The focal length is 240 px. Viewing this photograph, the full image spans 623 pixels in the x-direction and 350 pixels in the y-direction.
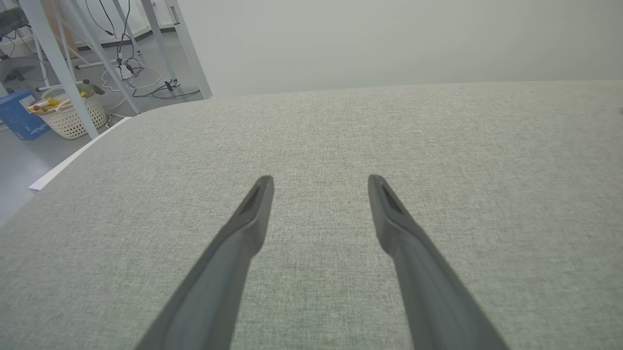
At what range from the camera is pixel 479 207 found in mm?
157

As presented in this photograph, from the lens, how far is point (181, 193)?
0.198m

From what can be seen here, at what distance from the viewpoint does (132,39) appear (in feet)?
6.221

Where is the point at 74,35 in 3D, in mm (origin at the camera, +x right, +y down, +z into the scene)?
(-2218, -1235, 2091)

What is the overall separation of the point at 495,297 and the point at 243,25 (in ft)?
1.906

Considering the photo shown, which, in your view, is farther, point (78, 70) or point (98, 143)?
point (78, 70)

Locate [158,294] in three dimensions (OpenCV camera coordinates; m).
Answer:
(-0.092, 0.077, 0.139)

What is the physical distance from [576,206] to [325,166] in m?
0.175

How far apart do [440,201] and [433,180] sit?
0.020 meters

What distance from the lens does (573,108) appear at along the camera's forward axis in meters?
0.240

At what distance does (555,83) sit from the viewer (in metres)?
0.305

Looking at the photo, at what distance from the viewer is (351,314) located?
12.1cm

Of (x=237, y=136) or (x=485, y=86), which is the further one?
(x=485, y=86)

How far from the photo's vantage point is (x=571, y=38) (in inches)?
17.80

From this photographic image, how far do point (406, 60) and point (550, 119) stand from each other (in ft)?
1.138

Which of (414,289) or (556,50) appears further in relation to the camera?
(556,50)

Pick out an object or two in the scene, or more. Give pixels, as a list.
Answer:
- white basket (73, 114)

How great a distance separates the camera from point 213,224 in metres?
0.170
